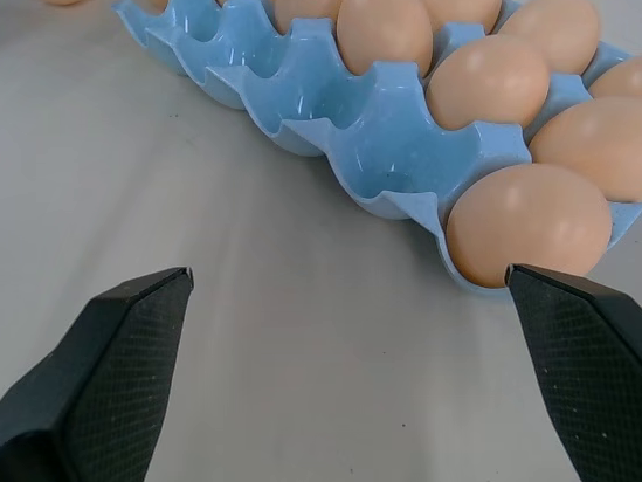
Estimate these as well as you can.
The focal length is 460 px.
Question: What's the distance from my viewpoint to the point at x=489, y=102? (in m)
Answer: about 0.166m

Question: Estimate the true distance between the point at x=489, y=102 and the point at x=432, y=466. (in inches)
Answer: about 4.9in

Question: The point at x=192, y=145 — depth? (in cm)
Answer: about 20.7cm

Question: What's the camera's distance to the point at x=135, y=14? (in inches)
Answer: about 8.6in

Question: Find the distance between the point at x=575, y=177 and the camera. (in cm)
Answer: about 13.3cm

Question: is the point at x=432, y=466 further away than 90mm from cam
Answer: yes

